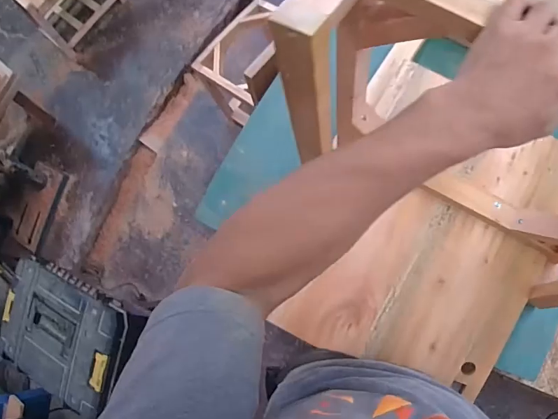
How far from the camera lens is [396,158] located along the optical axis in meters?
0.28

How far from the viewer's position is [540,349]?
0.63m

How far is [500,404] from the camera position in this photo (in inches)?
57.60

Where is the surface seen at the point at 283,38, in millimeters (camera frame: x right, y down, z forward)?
(-2, -133, 321)

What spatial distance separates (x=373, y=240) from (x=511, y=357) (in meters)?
0.32

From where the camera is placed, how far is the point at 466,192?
0.63 meters

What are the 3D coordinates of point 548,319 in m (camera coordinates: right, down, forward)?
(0.465, 0.199, 0.634)

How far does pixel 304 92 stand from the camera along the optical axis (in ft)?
1.27

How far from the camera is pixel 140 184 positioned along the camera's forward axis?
1848 mm

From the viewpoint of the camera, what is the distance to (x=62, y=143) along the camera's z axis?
6.352 ft

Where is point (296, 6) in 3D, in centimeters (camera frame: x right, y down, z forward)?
(0.6, -15.5, 30.8)

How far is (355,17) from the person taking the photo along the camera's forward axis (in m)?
0.37

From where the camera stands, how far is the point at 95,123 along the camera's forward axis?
6.354 ft
